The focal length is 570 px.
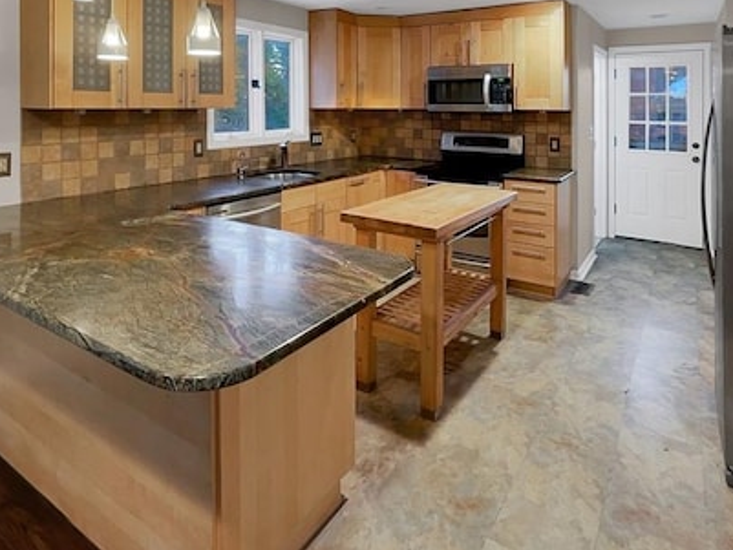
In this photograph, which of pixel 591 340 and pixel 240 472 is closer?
pixel 240 472

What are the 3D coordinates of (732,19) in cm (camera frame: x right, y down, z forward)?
(271, -190, 412)

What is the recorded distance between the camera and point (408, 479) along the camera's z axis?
7.37 ft

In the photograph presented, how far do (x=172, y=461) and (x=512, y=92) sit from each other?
12.5ft

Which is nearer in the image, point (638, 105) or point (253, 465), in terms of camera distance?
point (253, 465)

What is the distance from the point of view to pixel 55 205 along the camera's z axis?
9.39 ft

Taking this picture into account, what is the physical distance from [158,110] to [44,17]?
0.96 m

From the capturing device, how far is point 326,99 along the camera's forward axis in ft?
15.6

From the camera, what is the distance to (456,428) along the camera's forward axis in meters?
2.61

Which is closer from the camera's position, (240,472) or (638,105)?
(240,472)

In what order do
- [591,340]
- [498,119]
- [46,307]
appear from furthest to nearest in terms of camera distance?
[498,119], [591,340], [46,307]

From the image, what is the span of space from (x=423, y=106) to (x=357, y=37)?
0.83 meters

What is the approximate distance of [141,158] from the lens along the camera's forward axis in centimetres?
347

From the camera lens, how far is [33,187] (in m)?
2.91

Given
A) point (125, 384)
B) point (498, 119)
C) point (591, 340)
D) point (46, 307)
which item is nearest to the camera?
point (46, 307)

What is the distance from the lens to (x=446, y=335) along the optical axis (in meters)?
2.82

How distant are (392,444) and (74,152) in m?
2.27

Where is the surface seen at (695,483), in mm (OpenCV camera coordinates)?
(1226, 769, 2213)

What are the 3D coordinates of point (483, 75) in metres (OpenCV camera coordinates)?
(0.93, -1.59, 4.45)

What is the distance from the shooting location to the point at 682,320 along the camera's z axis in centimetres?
385

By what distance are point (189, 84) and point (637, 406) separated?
9.63 feet

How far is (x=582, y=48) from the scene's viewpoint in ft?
15.0

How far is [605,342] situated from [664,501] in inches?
60.0
